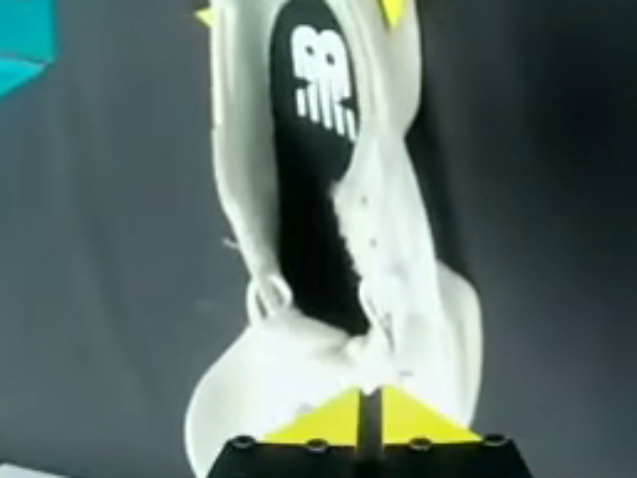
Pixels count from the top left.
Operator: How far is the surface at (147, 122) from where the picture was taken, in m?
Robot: 0.328 m.
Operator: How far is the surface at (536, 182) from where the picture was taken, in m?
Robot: 0.257 m.
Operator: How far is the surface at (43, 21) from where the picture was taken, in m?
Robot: 0.338 m.
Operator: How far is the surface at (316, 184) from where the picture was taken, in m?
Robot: 0.266 m.
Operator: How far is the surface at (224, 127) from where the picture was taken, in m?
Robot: 0.222 m.
